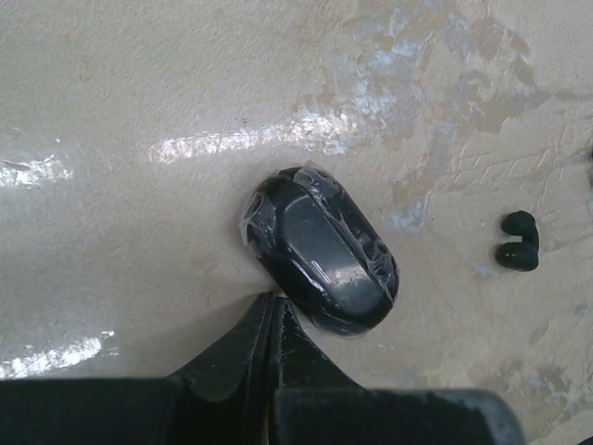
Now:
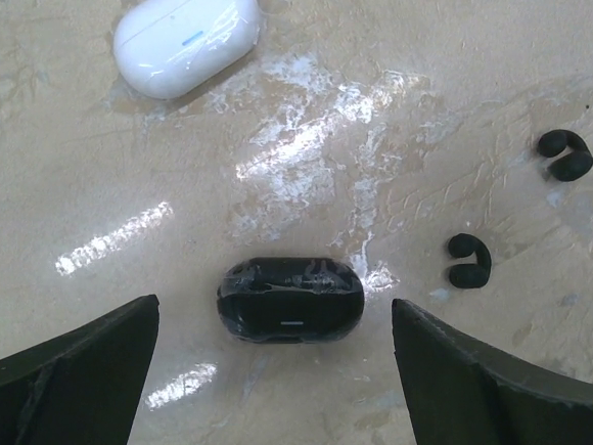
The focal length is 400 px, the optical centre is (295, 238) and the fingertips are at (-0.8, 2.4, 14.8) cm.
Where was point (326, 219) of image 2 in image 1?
[399, 150]
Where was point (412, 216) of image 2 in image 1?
[478, 179]
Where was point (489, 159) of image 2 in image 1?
[554, 147]
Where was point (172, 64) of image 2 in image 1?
out of view
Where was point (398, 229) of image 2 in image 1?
[462, 188]
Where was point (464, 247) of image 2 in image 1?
[523, 225]
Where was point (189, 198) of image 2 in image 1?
[254, 66]
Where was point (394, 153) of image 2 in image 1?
[479, 106]
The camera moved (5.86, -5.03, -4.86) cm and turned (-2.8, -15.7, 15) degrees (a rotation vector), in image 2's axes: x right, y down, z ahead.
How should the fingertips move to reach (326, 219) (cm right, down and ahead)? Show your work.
Same point in image 1: (399, 150)
Lens distortion: small
With the camera's turn undone = (399, 150) rotated by (2.8, 15.7, -15) degrees = (495, 76)
Parallax in x = 495 - 326 = 169 px
Pixels from centre = 495 - 295 = 200 px
Depth = (focal length * move right - pixels from centre * move ahead) / parallax = (400 * 5.86 - 200 * (-4.86)) / 169 = (2344 - (-972)) / 169 = 3316 / 169 = 19.6 cm
Right of the camera = (x - centre x) * depth / focal length = (326 - 295) * 19.6 / 400 = 1.5 cm
Down from the camera = (y - centre y) * depth / focal length = (219 - 238) * 19.6 / 400 = -0.9 cm
From the fingertips = (right, down, depth) - fingertips = (1.5, -0.9, 19.6) - (-0.8, 2.4, 14.8) = (2.3, -3.3, 4.8) cm
Is that point where the fingertips would close? no
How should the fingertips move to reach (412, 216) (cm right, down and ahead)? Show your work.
Same point in image 1: (478, 179)
Lens distortion: small
With the camera's turn undone = (478, 179) rotated by (2.8, 15.7, -15) degrees = (605, 75)
Parallax in x = 605 - 412 = 193 px
Pixels from centre = 605 - 295 = 310 px
Depth = (focal length * move right - pixels from centre * move ahead) / parallax = (400 * 5.86 - 310 * (-4.86)) / 193 = (2344 - (-1506.6)) / 193 = 3850.6 / 193 = 20.0 cm
Right of the camera = (x - centre x) * depth / focal length = (412 - 295) * 20.0 / 400 = 5.8 cm
Down from the camera = (y - centre y) * depth / focal length = (216 - 238) * 20.0 / 400 = -1.1 cm
From the fingertips = (right, down, depth) - fingertips = (5.8, -1.1, 20.0) - (-0.8, 2.4, 14.8) = (6.6, -3.5, 5.2) cm
Is that point where the fingertips would close? no
